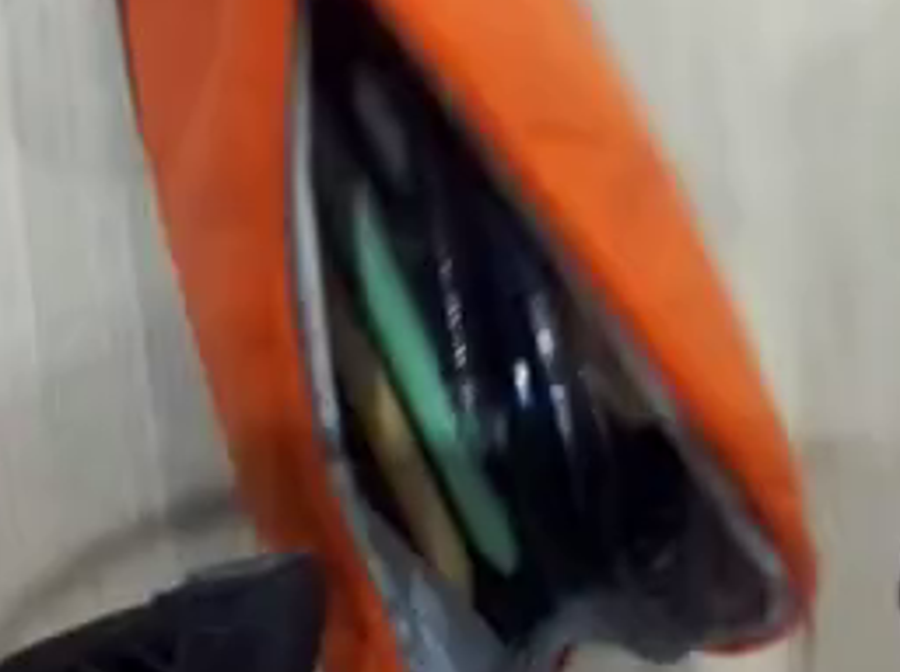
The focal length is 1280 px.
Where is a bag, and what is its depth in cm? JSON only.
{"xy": [502, 421], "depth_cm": 27.4}
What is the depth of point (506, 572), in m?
0.289
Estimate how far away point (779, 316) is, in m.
0.318
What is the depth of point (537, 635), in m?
0.282
